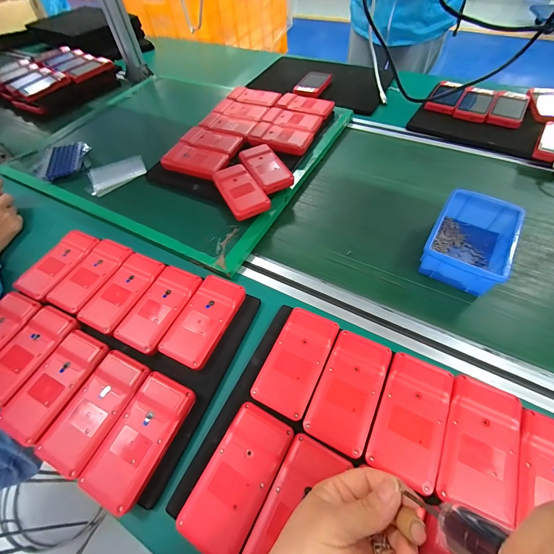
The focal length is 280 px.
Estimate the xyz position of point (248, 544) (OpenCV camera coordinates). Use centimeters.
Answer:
(-2.5, 23.1, 24.6)

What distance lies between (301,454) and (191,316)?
20.4 cm

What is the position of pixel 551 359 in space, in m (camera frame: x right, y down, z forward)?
(0.332, 0.100, 0.344)

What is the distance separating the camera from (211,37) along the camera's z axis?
1.097m

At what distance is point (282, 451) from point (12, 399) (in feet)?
1.033

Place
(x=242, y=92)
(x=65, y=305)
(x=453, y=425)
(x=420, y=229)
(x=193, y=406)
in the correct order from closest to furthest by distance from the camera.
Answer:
1. (x=453, y=425)
2. (x=193, y=406)
3. (x=65, y=305)
4. (x=420, y=229)
5. (x=242, y=92)

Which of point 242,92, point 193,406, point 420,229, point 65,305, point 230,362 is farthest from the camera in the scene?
point 242,92

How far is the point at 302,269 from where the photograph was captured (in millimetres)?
447

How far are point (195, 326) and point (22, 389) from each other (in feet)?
0.682

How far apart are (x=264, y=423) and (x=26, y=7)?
215.3 centimetres

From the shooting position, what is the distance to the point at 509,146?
22.38 inches

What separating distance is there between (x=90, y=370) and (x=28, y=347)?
0.321 ft

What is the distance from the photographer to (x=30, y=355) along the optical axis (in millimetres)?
355

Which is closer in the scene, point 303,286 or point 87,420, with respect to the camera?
point 87,420

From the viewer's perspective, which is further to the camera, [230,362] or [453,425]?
[230,362]

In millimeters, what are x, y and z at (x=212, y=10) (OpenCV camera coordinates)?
(-235, -974, 1037)

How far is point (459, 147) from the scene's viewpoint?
0.605m

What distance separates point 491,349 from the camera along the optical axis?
1.164 feet

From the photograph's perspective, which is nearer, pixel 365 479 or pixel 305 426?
pixel 365 479

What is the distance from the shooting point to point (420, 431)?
0.917 ft

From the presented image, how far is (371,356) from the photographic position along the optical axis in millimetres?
323

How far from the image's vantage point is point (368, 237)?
46.4cm
